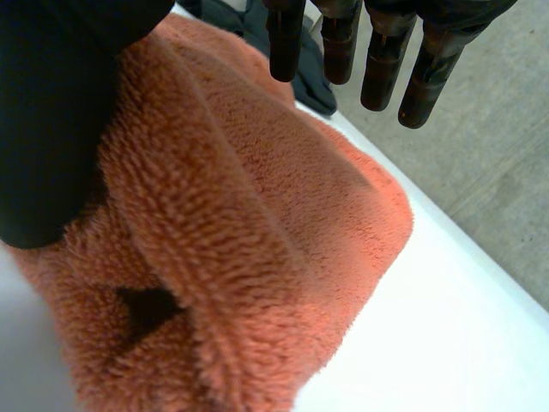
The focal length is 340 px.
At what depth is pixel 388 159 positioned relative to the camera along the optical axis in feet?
2.391

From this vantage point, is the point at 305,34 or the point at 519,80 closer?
the point at 519,80

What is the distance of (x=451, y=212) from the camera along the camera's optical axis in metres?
0.641

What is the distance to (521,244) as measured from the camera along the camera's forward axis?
56.7 cm

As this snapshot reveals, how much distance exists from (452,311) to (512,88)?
1.687 ft

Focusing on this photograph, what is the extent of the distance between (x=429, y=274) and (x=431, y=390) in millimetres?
147

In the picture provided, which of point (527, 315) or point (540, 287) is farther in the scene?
point (540, 287)

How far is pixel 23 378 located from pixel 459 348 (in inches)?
9.50

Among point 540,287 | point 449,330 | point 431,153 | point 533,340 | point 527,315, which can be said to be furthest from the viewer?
point 431,153

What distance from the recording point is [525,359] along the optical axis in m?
0.289

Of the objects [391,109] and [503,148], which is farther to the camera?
[391,109]

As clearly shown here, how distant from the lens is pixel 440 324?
23.7cm

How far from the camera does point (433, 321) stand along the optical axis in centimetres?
23.3

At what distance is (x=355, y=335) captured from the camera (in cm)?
16.8

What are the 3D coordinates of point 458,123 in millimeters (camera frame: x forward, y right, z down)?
(643, 359, -154)

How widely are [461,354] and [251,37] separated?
55.3 cm

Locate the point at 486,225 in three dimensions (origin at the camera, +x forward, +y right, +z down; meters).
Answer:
(0.602, 0.386, 0.040)

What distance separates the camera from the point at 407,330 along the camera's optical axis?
0.662 ft

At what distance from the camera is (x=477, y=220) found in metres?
0.612

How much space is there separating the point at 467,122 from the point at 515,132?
0.082 meters

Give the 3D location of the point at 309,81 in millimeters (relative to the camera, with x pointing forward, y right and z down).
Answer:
(587, 66, -212)

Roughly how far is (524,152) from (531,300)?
246mm

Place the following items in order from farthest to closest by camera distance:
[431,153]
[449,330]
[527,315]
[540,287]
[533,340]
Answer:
[431,153] > [540,287] > [527,315] > [533,340] > [449,330]
